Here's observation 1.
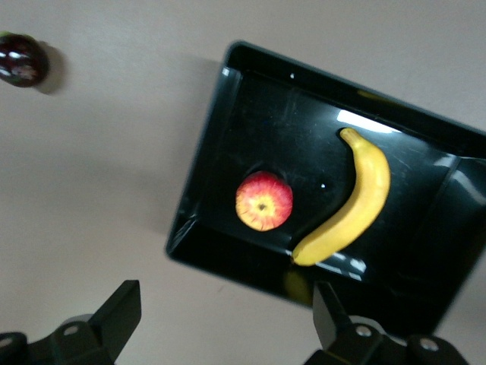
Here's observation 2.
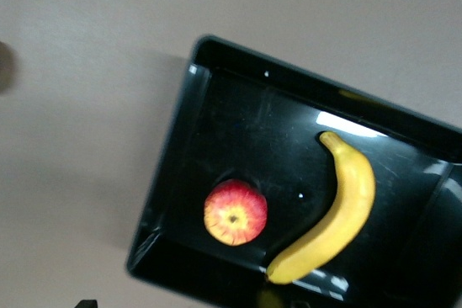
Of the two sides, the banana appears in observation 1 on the right.
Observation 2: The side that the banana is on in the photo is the right.
